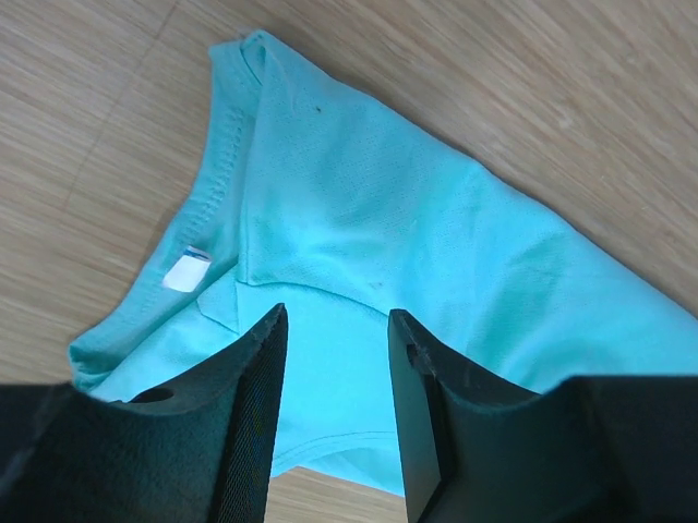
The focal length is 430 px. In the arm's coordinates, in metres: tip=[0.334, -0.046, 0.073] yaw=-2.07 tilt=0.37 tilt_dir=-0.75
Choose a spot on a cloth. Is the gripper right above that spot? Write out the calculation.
Cloth: pixel (328, 209)
Going straight down, the gripper lands at: (329, 244)
Gap right in the image ≈ 0.000 m
Gap up in the image ≈ 0.016 m
Image right, in the arm's axes = (cos(yaw), sin(yaw)) = (cos(-2.07), sin(-2.07)) = (-0.479, -0.878)
Image up, in the arm's axes = (-sin(yaw), cos(yaw)) = (0.878, -0.479)
Move = gap right × image right + gap up × image up = 0.000 × (-0.479, -0.878) + 0.016 × (0.878, -0.479) = (0.014, -0.008) m
Goal = tip + move = (0.334, -0.046) + (0.014, -0.008) = (0.348, -0.054) m
Distance to move = √(0.014² + (-0.008)²) = 0.016 m
Lined up (within 0.02 m)? 0.016 < 0.02, so yes
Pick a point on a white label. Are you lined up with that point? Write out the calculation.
White label: pixel (188, 272)
Going straight down, the gripper lands at: (329, 244)
Gap right in the image ≈ -0.064 m
Gap up in the image ≈ -0.009 m
Image right, in the arm's axes = (cos(yaw), sin(yaw)) = (cos(-2.07), sin(-2.07)) = (-0.479, -0.878)
Image up, in the arm's axes = (-sin(yaw), cos(yaw)) = (0.878, -0.479)
Move = gap right × image right + gap up × image up = -0.064 × (-0.479, -0.878) + (-0.009) × (0.878, -0.479) = (0.023, 0.061) m
Goal = tip + move = (0.334, -0.046) + (0.023, 0.061) = (0.357, 0.015) m
Distance to move = √(0.023² + 0.061²) = 0.065 m
Lined up (within 0.02 m)? 0.065 ≥ 0.02, so no
